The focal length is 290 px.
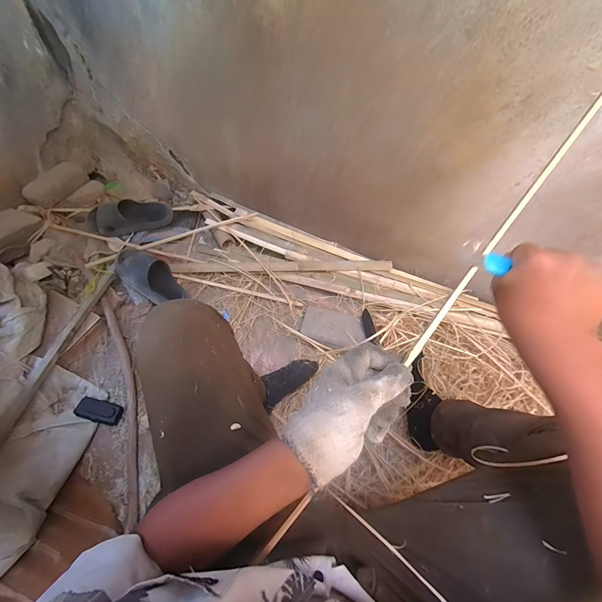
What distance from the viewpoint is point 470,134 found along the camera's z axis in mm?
604

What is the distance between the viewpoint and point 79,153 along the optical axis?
1001mm

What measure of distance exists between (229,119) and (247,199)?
23.2 cm

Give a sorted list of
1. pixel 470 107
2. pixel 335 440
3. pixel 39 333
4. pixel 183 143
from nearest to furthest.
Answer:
pixel 335 440, pixel 470 107, pixel 39 333, pixel 183 143

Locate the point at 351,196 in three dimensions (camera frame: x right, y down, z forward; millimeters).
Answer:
(148, -305, 866)

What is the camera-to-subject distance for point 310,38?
59.2cm

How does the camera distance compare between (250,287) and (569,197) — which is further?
(250,287)

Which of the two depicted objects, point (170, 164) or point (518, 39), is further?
point (170, 164)

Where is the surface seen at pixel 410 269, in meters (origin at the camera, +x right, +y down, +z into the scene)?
(0.350, -0.101, 0.949)

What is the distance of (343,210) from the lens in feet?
3.029

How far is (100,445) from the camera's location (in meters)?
0.700

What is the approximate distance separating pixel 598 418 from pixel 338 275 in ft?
2.371

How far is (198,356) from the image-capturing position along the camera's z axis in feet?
1.156

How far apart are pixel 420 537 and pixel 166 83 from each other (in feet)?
3.794

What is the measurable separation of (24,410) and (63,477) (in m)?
0.194

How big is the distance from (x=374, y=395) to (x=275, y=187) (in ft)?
2.597

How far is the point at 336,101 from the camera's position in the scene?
665mm

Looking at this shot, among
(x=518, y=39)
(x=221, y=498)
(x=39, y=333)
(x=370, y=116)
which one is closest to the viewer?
(x=221, y=498)

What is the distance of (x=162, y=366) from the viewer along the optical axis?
1.127 feet

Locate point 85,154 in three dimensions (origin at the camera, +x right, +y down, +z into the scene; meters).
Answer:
(-0.783, -0.529, 1.038)

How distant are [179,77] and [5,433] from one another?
0.988 m

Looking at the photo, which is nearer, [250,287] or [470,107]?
[470,107]

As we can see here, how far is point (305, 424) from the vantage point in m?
0.268
